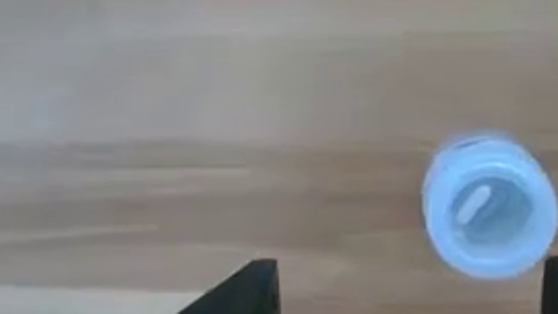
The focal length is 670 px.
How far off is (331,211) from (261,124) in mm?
38

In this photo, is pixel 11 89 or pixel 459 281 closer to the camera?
pixel 459 281

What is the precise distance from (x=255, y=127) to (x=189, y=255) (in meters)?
0.052

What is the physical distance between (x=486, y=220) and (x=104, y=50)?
0.145 metres

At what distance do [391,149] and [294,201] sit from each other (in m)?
0.038

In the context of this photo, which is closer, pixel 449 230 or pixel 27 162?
pixel 449 230

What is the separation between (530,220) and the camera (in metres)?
0.153

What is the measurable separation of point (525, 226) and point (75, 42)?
164 mm

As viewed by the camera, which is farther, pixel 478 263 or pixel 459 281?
pixel 459 281

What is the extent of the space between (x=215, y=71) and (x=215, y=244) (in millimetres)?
60

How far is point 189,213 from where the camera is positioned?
0.786 ft

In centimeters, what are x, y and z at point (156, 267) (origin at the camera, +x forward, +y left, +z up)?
(24.5, 4.3, -4.0)

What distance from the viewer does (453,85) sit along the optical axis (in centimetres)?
21.2

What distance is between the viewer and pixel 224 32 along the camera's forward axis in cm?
22.8

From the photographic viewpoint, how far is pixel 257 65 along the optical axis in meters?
0.226

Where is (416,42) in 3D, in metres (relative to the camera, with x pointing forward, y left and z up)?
(0.213, -0.045, 0.037)

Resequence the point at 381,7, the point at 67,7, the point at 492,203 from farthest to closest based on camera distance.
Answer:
the point at 67,7 → the point at 381,7 → the point at 492,203

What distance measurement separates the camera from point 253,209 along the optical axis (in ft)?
0.767

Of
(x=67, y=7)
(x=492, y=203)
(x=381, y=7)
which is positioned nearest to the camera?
(x=492, y=203)

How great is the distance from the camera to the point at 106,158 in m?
0.244

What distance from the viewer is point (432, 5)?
0.690 ft

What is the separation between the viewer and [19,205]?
0.254 m

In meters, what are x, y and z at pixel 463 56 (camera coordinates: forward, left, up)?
(0.210, -0.059, 0.032)
